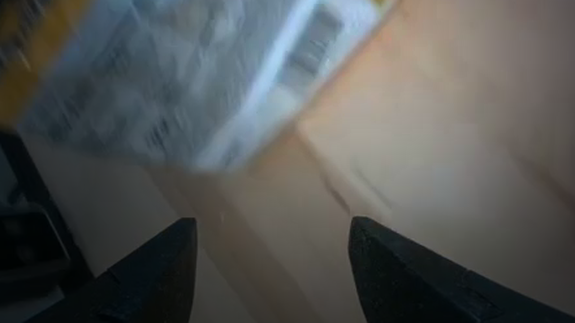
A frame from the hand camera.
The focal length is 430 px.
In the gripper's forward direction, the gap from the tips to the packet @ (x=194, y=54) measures 2.7 centimeters.
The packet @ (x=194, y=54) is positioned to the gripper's left.
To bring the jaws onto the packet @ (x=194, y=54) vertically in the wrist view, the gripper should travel 4.4 centimeters up.
